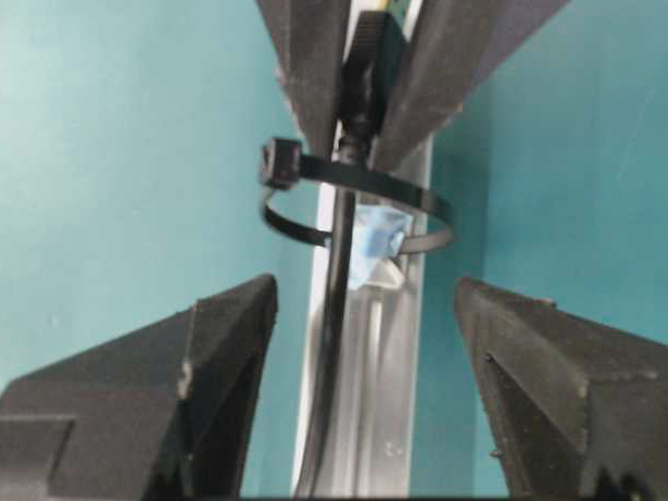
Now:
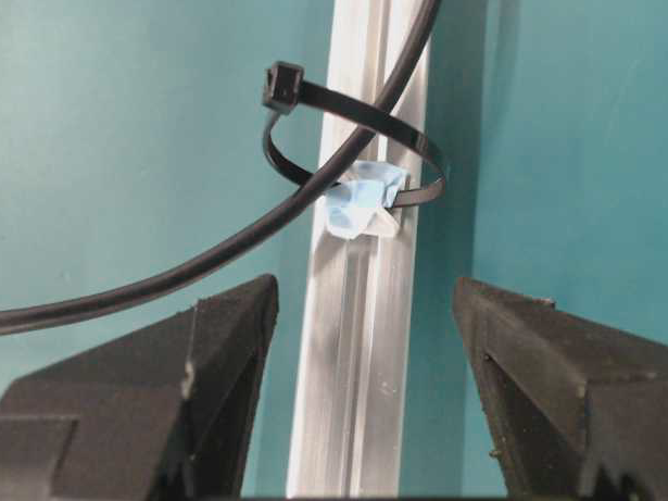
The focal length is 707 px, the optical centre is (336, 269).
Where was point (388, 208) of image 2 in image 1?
[393, 257]
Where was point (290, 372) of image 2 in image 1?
[290, 423]
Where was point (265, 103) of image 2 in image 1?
[262, 182]
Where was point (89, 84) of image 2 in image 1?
[76, 118]
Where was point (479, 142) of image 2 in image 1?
[486, 178]
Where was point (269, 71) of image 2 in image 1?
[265, 148]
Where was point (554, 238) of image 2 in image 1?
[566, 279]
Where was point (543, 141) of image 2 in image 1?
[554, 176]
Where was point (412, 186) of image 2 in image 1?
[418, 232]
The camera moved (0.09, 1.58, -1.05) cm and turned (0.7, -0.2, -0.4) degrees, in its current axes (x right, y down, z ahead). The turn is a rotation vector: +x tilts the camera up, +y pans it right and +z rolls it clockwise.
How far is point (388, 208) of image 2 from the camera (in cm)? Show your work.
Same point in image 1: (393, 257)
Lens distortion: small
Without the rotation = (393, 257) rotated by (-0.7, 0.2, 0.4) degrees = (396, 266)
Shift in y = 266 - 208 = 58 px
Pixels from centre = 266 - 269 = -3 px
Depth = (focal length * move down - pixels from centre * move ahead) / shift = (707 * 1.58 - (-3) * (-1.05)) / 58 = (1117.06 - 3.15) / 58 = 1113.91 / 58 = 19.2 cm
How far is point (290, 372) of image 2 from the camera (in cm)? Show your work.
Same point in image 1: (290, 423)
Lens distortion: small
Without the rotation = (290, 423) rotated by (-0.7, 0.2, 0.4) degrees = (291, 432)
Shift in y = 432 - 372 = 60 px
Pixels from centre = 432 - 269 = 163 px
Depth = (focal length * move down - pixels from centre * move ahead) / shift = (707 * 1.58 - 163 * (-1.05)) / 60 = (1117.06 - (-171.15)) / 60 = 1288.21 / 60 = 21.5 cm
